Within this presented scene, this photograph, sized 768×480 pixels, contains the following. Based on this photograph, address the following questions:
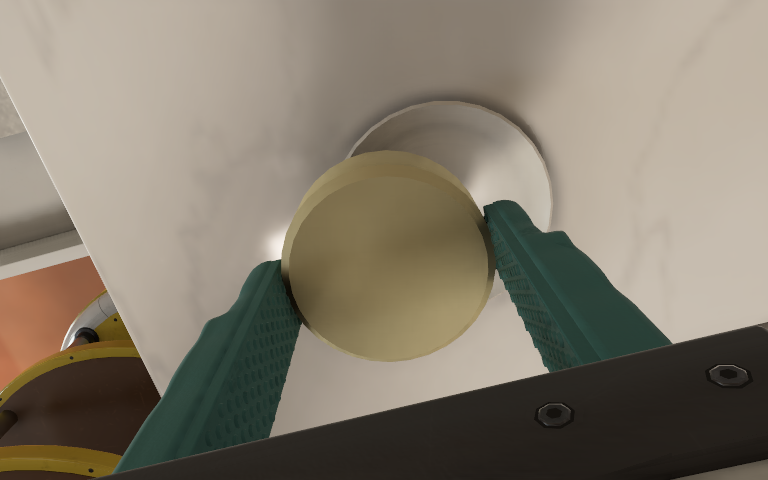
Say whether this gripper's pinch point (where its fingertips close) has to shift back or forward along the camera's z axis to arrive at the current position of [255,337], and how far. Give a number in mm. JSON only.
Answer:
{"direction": "back", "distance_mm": 44}

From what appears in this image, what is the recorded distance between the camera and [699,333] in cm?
26.8

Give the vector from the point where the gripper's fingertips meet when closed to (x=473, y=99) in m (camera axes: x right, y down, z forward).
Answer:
(0.036, -0.068, 0.043)

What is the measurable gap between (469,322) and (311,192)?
68 millimetres

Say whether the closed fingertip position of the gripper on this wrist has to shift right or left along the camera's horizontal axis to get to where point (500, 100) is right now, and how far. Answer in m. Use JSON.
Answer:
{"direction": "right", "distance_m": 0.047}

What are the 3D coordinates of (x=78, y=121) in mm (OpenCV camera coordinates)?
(-131, -51, 231)

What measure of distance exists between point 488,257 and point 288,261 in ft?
0.21

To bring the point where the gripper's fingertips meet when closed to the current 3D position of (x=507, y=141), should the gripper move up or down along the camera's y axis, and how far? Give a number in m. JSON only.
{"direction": "up", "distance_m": 0.049}

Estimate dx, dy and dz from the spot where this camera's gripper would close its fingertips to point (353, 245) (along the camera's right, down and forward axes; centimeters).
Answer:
(-1.2, -0.6, -1.6)

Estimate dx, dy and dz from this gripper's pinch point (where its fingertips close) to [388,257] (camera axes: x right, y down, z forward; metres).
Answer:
(0.000, -0.003, -0.015)

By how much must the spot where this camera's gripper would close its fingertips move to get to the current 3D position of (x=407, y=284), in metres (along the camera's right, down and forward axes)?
(0.006, 0.006, -0.011)

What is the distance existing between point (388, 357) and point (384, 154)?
0.07m

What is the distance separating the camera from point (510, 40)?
22.0 centimetres

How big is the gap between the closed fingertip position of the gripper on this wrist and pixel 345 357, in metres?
0.10

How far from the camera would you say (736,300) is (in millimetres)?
262

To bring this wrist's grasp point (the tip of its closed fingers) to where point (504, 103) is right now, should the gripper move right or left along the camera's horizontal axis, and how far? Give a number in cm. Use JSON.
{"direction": "right", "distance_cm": 4.9}

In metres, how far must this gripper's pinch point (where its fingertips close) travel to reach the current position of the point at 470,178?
0.07

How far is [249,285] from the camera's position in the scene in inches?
6.57

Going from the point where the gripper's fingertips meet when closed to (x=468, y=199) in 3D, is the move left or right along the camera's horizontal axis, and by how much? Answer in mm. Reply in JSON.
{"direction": "right", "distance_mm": 24}

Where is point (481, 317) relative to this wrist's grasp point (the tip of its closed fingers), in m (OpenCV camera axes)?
(0.046, 0.030, 0.079)
